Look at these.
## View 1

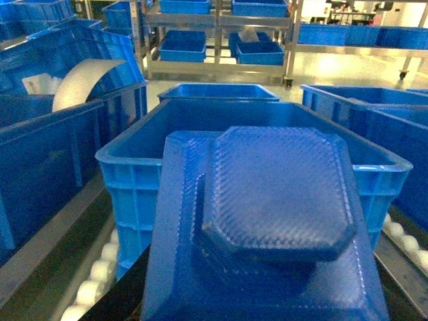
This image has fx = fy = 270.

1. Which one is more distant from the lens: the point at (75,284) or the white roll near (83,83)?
The white roll near (83,83) is deeper.
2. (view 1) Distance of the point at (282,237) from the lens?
About 64mm from the camera.
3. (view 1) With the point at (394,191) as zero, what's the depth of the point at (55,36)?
Looks like 342mm.
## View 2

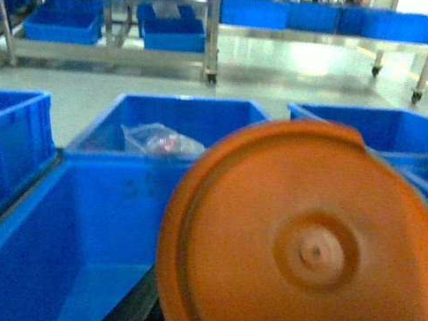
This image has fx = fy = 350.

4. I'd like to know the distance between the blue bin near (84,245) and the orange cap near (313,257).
About 456mm.
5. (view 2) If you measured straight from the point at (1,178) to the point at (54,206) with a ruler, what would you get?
Roughly 333mm.
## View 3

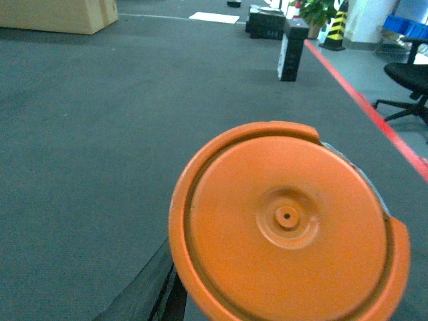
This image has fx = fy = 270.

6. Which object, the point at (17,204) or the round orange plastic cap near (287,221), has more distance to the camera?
The point at (17,204) is deeper.
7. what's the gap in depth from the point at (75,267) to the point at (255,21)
By about 709mm.
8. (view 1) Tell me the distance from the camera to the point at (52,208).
It's about 450mm away.
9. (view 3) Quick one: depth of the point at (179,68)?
Somewhere near 742mm.
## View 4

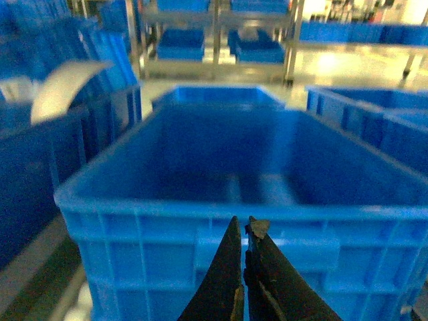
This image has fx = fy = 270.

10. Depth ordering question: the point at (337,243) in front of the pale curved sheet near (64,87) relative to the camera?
Yes
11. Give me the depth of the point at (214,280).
Depth: 69mm.
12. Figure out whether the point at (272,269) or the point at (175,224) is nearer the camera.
The point at (272,269) is the nearer one.
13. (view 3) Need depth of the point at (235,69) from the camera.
I'd say 765mm.
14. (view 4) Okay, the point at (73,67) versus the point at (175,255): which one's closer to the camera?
The point at (175,255) is closer to the camera.
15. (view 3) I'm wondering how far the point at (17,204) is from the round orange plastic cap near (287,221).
I get 380mm.
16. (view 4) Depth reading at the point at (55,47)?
The depth is 565mm.
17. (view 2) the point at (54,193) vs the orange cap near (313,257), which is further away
The more distant is the point at (54,193).
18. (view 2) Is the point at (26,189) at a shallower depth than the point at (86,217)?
No
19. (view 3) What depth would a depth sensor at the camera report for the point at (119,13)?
About 1223mm from the camera.
